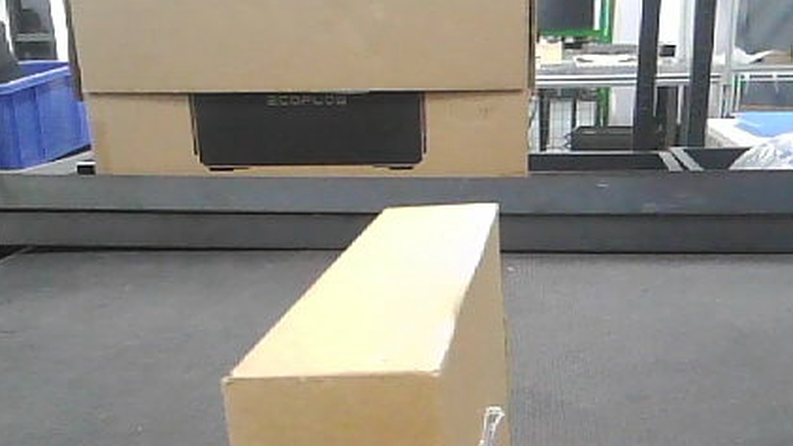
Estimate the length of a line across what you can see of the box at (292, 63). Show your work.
Actual span ≈ 46.0 cm
Opposite edges: (78, 63), (532, 63)
Span in the image = 532 − 78 = 454 px
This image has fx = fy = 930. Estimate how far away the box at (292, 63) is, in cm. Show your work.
Depth = focal length × actual span / span in the image = 930 × 46.0 / 454 = 94.2 cm
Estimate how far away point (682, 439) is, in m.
0.538
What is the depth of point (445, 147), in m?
0.970
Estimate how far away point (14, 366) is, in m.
0.677
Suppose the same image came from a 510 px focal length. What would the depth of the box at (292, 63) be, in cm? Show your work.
Depth = focal length × actual span / span in the image = 510 × 46.0 / 454 = 51.7 cm
